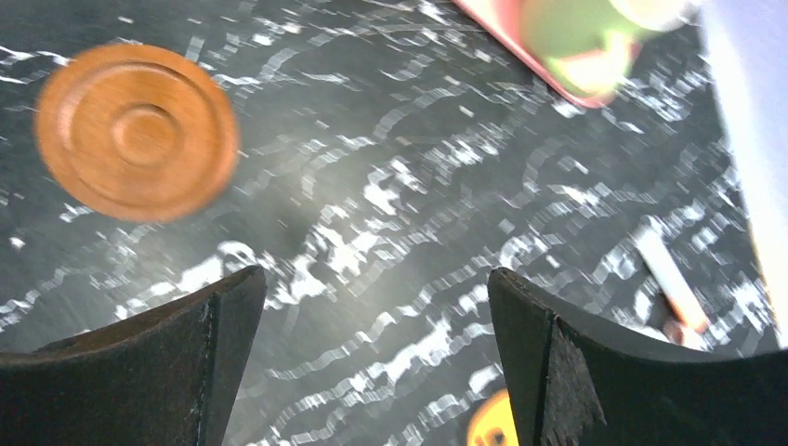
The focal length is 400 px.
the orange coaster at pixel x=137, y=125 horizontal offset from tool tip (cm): 15.2 to the left
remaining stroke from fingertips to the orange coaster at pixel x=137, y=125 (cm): 13.0
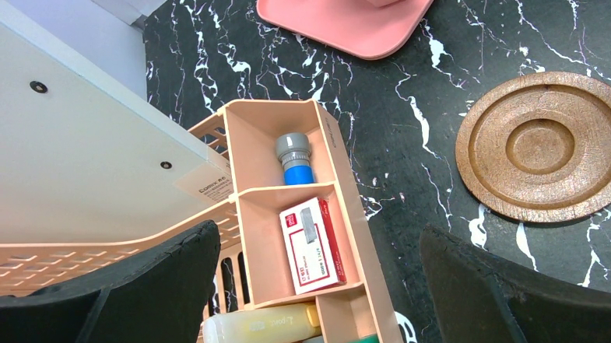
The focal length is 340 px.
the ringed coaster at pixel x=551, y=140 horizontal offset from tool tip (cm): 15.9 to the right
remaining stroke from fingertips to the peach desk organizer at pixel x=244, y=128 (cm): 14.2
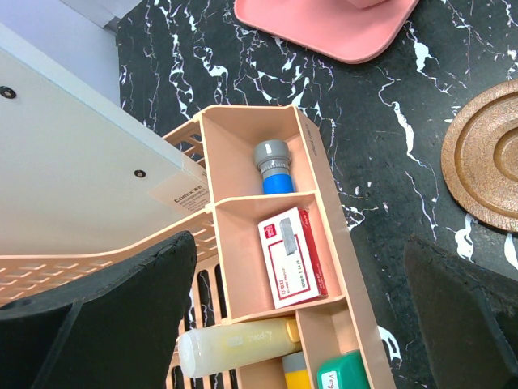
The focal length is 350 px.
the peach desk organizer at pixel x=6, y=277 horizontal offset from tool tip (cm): 22.5 to the left
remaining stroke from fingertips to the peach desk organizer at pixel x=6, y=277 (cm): 4.0
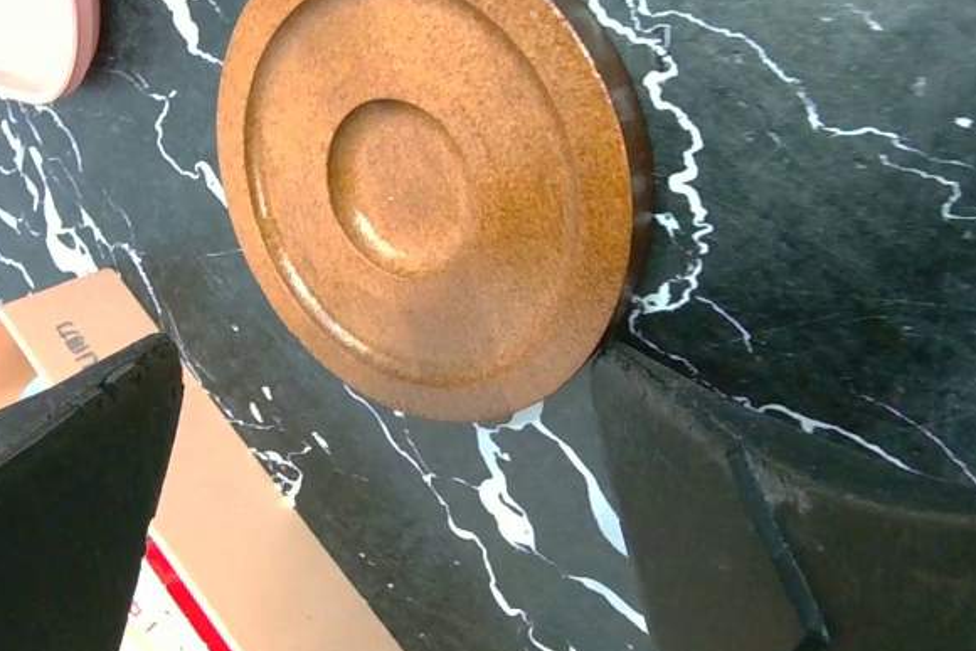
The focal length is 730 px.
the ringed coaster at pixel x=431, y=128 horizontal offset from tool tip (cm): 1.0 to the right
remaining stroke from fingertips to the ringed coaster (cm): 3.6
